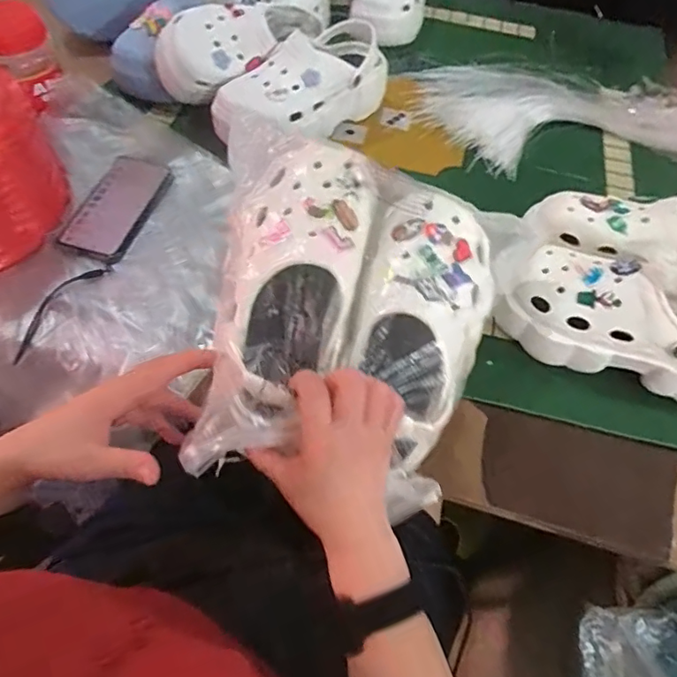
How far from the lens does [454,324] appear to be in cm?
44.7

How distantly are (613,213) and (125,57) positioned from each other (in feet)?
2.19

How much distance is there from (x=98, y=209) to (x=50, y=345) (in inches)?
7.44

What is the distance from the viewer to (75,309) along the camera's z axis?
0.58m

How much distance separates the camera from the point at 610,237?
23.92 inches

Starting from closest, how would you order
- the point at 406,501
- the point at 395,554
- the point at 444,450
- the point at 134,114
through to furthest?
the point at 395,554 → the point at 406,501 → the point at 444,450 → the point at 134,114

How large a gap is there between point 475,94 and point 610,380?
1.633 feet

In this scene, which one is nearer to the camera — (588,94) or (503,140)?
(503,140)

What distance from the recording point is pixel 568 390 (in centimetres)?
58.7

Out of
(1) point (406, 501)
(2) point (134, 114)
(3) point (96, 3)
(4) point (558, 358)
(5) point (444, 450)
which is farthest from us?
(3) point (96, 3)

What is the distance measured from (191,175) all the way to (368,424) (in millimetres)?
468

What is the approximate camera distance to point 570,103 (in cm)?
84.5

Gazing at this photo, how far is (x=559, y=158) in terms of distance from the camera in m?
0.78

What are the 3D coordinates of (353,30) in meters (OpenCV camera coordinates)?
(0.022, -0.428, 0.752)

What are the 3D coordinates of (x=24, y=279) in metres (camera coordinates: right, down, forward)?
(-0.350, -0.065, 0.602)

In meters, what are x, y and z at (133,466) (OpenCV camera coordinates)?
(-0.143, 0.089, 0.377)

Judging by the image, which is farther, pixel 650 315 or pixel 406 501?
pixel 650 315

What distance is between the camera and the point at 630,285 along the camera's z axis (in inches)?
20.94

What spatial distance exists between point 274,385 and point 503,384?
0.961ft

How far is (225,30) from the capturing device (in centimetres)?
69.8

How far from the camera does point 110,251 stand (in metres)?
0.63

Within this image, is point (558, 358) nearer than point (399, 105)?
Yes

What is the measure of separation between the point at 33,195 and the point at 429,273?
0.44 meters
